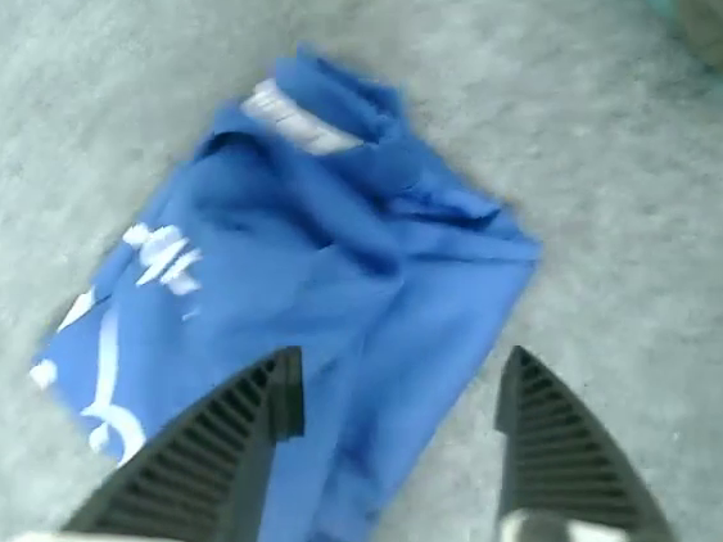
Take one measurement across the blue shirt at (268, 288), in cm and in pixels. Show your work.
Real span ≈ 13.8 cm
Opposite edges: (150, 198), (441, 420)
Span in the image = √((441 − 150)² + (420 − 198)²) = 366 px
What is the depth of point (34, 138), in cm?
23.2
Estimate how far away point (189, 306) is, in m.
0.206
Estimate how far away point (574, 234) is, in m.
0.222
